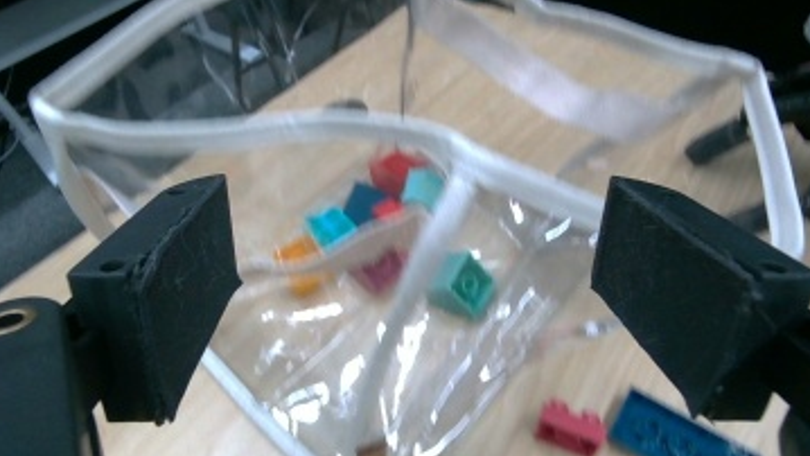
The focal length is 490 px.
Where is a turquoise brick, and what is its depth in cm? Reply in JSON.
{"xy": [463, 285], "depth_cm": 32.0}
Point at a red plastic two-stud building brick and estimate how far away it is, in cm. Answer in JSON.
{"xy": [574, 432], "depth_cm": 24.1}
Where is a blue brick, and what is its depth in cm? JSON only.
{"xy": [687, 450], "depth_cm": 25.0}
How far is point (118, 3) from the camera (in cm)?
173.0
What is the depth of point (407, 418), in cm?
28.8
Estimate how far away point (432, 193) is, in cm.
36.2
